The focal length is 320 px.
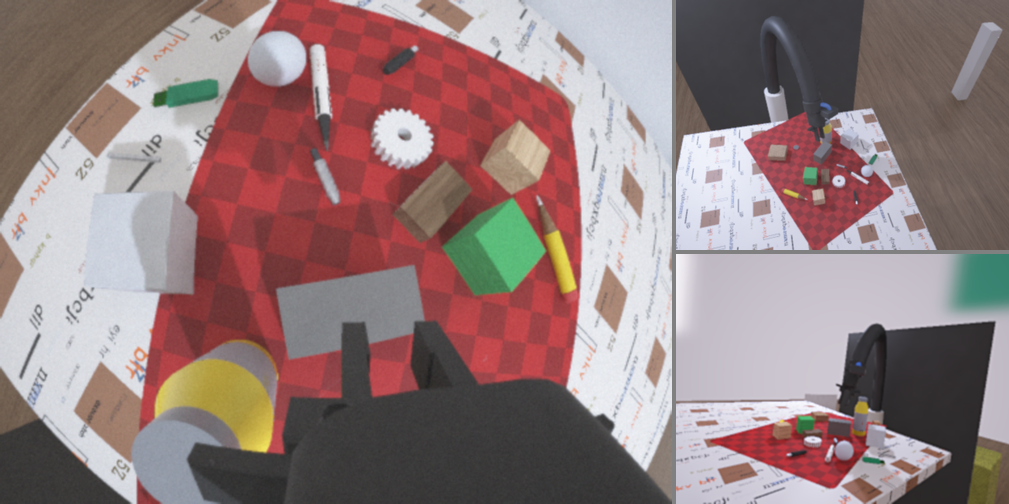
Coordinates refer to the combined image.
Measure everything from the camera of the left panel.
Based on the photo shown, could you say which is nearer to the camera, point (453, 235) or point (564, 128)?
point (453, 235)

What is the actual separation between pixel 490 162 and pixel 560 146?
124 millimetres

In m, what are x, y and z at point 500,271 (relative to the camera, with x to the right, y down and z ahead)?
(0.100, 0.012, 0.177)

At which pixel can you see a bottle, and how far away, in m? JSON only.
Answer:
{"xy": [216, 396], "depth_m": 0.090}

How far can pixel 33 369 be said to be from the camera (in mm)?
157

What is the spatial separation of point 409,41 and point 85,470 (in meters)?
0.799

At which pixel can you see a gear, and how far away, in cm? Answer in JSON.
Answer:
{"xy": [405, 130], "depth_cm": 22.2}

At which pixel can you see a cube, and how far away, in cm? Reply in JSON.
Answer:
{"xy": [495, 249], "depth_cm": 17.9}

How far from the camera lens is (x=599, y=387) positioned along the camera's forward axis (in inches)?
8.99

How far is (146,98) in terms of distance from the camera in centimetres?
20.6

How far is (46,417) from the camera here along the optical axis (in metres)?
0.152

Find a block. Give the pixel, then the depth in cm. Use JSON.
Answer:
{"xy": [349, 301], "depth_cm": 16.1}

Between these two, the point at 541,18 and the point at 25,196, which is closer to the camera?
the point at 25,196

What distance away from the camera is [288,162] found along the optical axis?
0.214m

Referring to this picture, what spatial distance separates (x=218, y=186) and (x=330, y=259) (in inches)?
3.53

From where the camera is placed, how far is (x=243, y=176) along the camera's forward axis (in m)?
0.208

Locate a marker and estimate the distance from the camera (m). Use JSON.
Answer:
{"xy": [320, 91], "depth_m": 0.215}

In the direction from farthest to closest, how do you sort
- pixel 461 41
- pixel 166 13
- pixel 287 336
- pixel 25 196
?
pixel 166 13, pixel 461 41, pixel 25 196, pixel 287 336

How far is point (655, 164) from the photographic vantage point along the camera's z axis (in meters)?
0.311

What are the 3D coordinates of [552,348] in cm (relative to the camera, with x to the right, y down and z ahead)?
(18.8, 8.3, 22.5)

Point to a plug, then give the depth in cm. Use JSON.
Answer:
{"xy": [326, 177], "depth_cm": 20.7}

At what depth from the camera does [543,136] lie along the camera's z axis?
0.857 ft

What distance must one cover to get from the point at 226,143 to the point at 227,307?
0.372 ft
